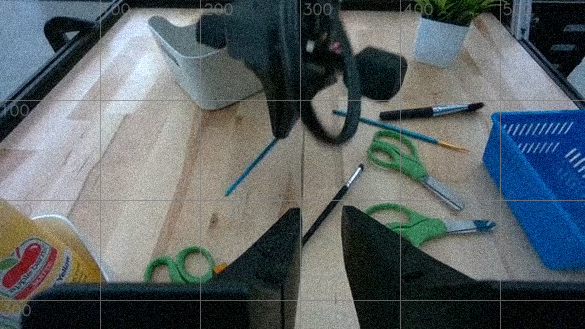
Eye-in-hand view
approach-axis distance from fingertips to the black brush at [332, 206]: 162 millimeters
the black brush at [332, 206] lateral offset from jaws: 25 millimeters right
